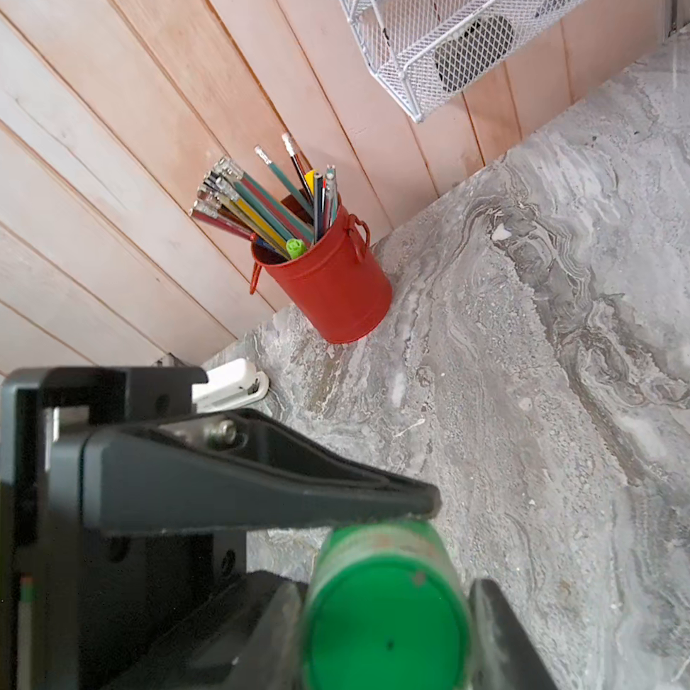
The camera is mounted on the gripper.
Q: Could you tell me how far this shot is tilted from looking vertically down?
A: about 47°
